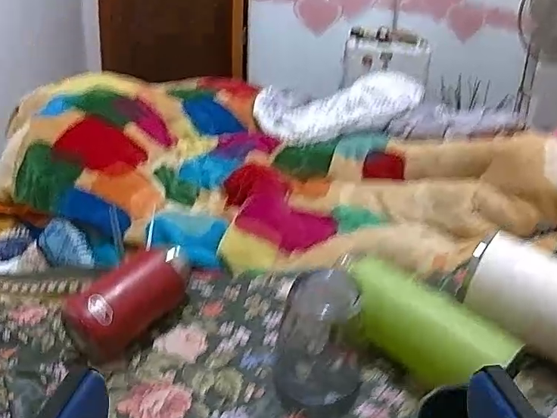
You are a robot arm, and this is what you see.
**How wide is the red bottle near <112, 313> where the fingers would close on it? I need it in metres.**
0.058

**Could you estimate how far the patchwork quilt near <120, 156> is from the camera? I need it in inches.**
30.4

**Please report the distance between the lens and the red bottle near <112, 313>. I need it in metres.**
0.357

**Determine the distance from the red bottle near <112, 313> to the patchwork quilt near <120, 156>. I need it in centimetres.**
48.9

